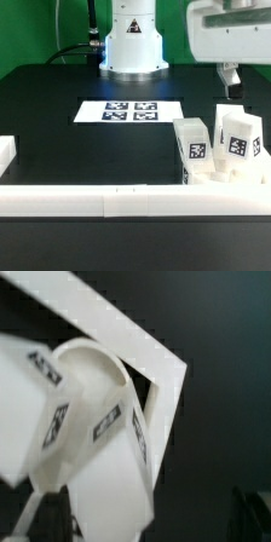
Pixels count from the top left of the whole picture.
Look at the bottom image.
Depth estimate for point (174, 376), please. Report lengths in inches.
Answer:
About 6.7 in.
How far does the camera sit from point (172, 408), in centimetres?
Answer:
Roughly 17.5 cm from the viewpoint.
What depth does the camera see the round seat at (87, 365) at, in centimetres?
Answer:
Somewhere near 17.9 cm.
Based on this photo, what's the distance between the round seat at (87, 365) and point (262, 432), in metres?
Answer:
They're about 0.208 m apart.
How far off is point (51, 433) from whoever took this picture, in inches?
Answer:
It's roughly 5.1 in from the lens.
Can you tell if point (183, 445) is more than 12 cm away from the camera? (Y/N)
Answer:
Y
